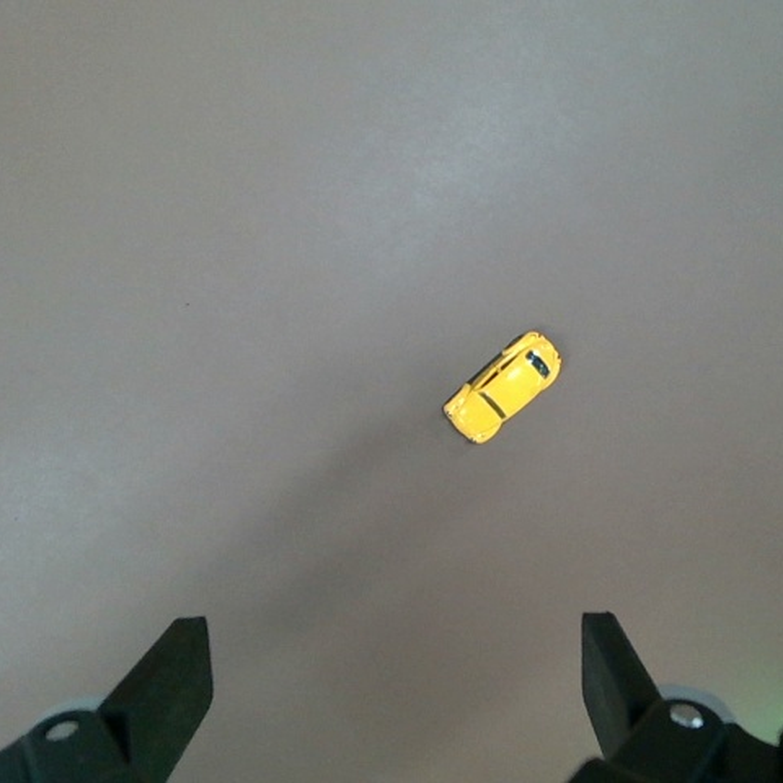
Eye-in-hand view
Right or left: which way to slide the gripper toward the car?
right
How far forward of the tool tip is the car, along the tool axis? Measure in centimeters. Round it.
36
